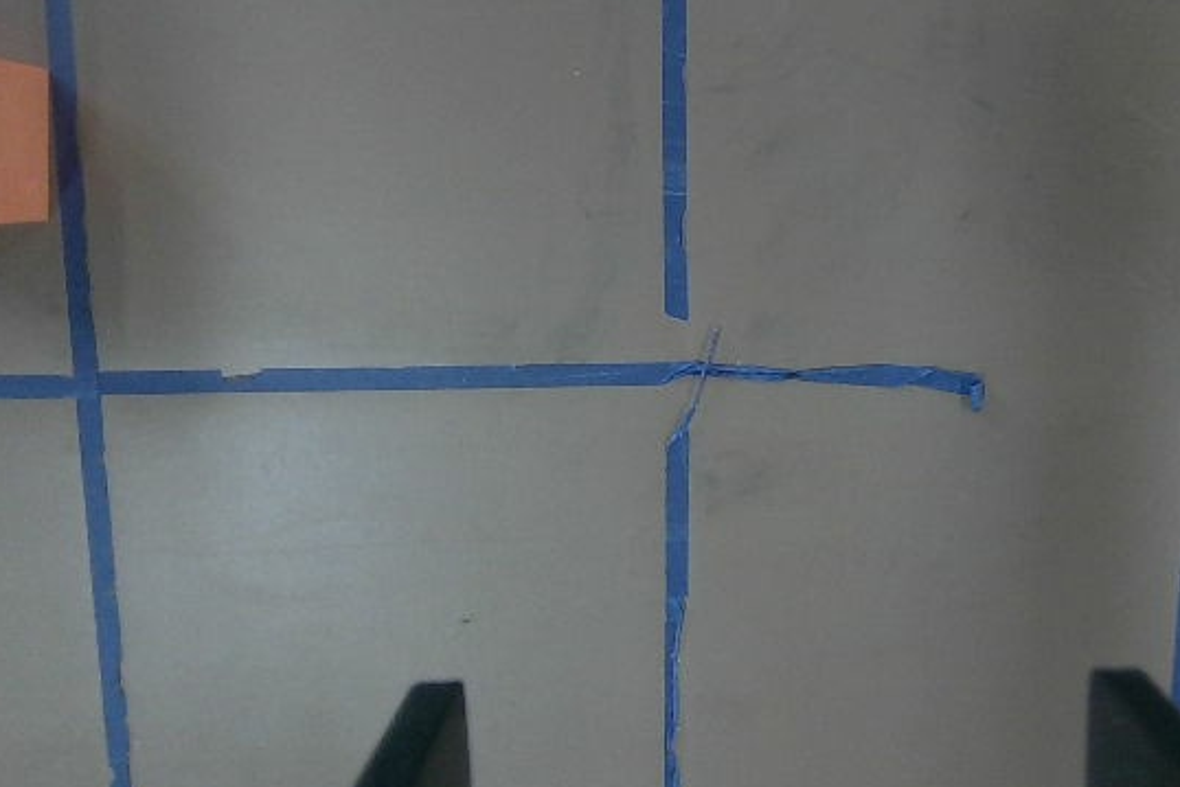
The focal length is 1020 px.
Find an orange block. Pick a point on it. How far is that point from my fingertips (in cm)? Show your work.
Where the fingertips would meet: pixel (771, 699), depth ≈ 16.0 cm
Orange block: pixel (16, 86), depth ≈ 38.1 cm
Forward = object depth − fingertip depth = 38.1 − 16.0 = 22.1 cm
Right of the fingertips ≈ -26.7 cm
Down from the fingertips ≈ -15.0 cm
Straight-line distance = √(forward² + right² + down²) = √(22.1² + (-26.7)² + (-15.0)²) = 37.8 cm
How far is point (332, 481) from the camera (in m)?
0.432
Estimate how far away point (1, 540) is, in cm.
42.6
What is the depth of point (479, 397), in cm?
43.2
